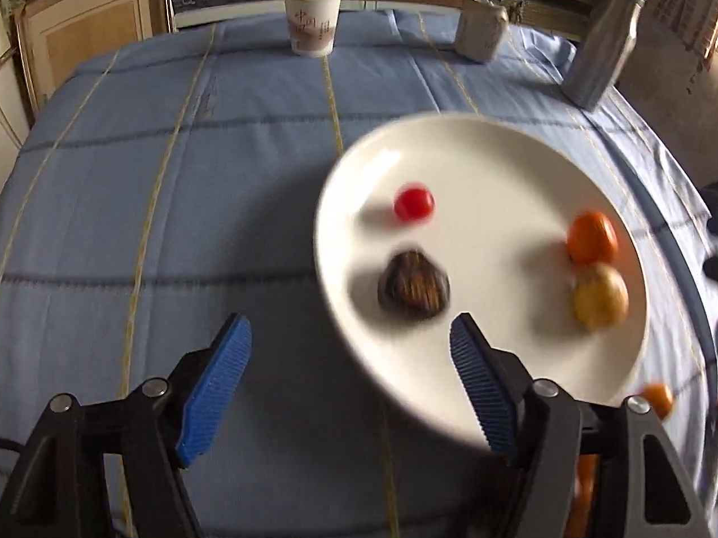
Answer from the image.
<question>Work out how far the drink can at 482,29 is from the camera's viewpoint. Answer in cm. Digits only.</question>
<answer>37.4</answer>
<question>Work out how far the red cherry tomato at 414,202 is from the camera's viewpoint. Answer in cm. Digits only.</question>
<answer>22.7</answer>
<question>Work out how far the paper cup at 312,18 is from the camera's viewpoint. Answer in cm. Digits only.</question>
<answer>34.7</answer>
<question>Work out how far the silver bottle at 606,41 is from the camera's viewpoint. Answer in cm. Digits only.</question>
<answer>30.8</answer>
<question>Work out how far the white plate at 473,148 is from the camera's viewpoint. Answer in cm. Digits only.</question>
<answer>28.3</answer>
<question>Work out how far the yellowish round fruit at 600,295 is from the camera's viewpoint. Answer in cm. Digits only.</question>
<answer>18.3</answer>
